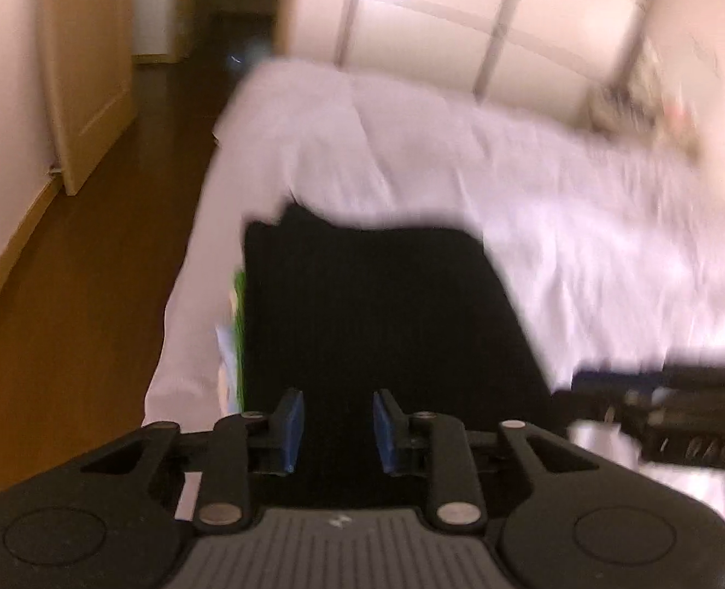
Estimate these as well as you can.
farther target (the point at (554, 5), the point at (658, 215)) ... point at (554, 5)
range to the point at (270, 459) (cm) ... 9
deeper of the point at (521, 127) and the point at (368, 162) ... point at (521, 127)
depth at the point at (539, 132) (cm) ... 109
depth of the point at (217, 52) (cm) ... 238
